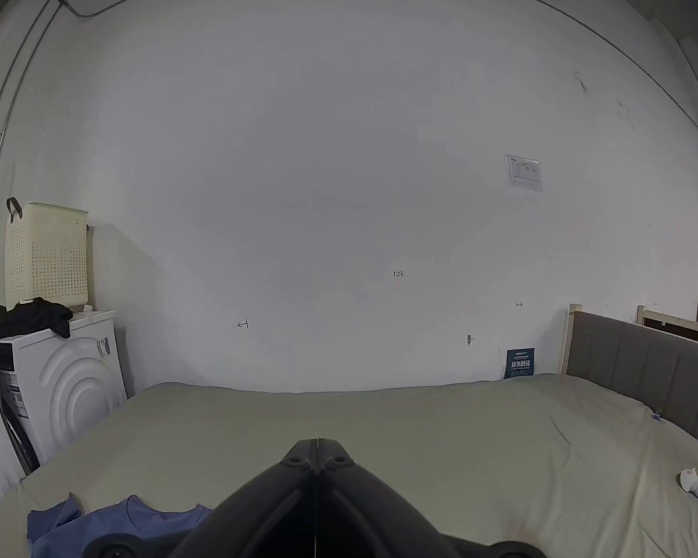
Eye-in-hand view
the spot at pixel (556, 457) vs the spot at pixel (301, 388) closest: spot at pixel (556, 457)
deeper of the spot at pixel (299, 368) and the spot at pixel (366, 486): spot at pixel (299, 368)
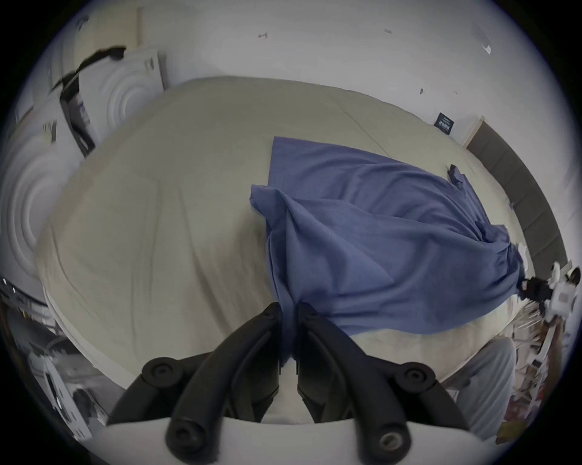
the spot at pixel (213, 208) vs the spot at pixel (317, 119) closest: spot at pixel (213, 208)
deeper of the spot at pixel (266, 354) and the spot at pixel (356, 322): spot at pixel (356, 322)
